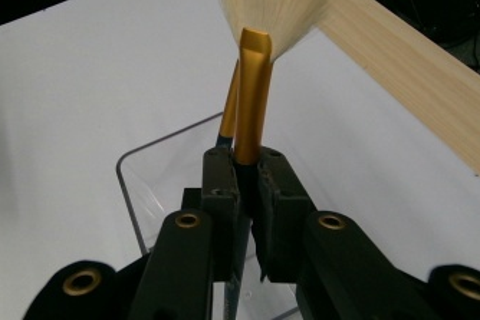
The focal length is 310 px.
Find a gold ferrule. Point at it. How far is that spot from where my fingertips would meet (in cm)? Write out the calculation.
Where the fingertips would meet: at (234, 166), depth ≈ 11.2 cm
Gold ferrule: at (255, 63), depth ≈ 8.1 cm
Forward = object depth − fingertip depth = 8.1 − 11.2 = -3.1 cm
Right of the fingertips ≈ 0.3 cm
Down from the fingertips ≈ -2.8 cm
Total distance = √(forward² + right² + down²) = √((-3.1)² + 0.3² + (-2.8)²) = 4.2 cm
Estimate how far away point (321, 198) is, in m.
0.22
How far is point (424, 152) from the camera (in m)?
0.23
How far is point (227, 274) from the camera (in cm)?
7.8
